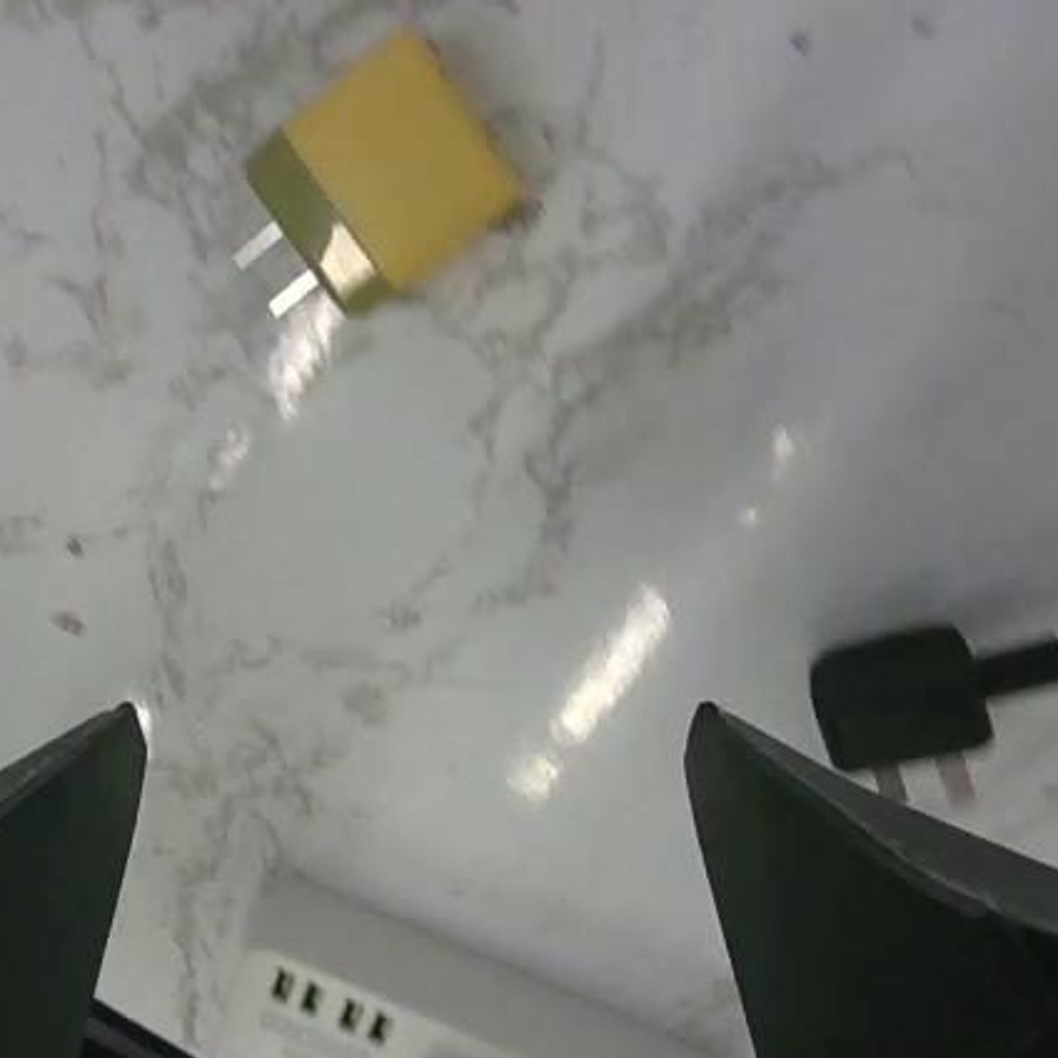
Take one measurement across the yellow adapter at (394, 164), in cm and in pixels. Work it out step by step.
Physical size ≈ 4.6 cm
Opposite edges: (289, 246), (469, 107)
Size in pixels = sqrt((469 - 289)^2 + (246 - 107)^2) = 227 px
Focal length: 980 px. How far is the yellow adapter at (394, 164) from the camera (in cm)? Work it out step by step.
Depth = focal length * physical size / size in pixels = 980 * 4.6 / 227 = 19.9 cm
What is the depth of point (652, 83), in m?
0.20
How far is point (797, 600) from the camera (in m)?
0.24
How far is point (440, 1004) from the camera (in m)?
0.28
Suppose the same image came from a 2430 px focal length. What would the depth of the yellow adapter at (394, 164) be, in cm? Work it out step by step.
Depth = focal length * physical size / size in pixels = 2430 * 4.6 / 227 = 49.2 cm
